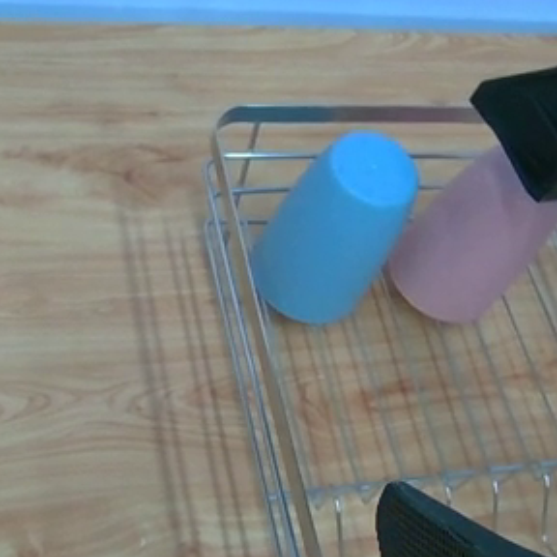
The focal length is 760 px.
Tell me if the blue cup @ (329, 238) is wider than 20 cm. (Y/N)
N.
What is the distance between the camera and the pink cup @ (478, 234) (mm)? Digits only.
435
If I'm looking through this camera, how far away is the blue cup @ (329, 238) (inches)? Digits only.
16.6
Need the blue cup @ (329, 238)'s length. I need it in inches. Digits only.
4.7
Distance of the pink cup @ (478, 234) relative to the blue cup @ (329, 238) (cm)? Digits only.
9.1
